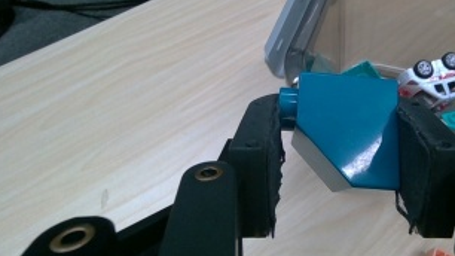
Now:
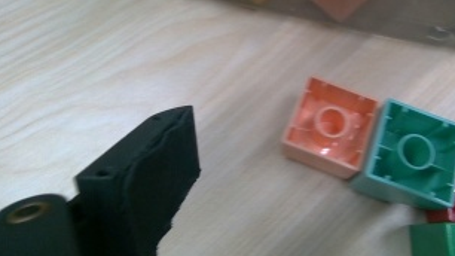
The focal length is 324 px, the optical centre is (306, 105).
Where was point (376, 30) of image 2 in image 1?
out of view
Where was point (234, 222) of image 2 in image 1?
out of view
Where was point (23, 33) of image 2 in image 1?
hidden
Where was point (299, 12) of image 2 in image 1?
hidden
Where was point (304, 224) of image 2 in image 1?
out of view
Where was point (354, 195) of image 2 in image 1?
out of view
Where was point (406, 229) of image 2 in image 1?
out of view
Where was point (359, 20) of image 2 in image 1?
out of view
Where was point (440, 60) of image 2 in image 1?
out of view
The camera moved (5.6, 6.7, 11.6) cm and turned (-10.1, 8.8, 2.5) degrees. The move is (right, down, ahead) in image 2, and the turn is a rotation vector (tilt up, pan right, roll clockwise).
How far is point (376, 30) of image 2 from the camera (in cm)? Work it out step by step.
Same point in image 1: out of view, so can't triangulate
Depth by eye ≈ 17.5 cm
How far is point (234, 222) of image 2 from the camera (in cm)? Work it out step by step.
Same point in image 1: out of view, so can't triangulate
Depth by eye ≈ 13.3 cm
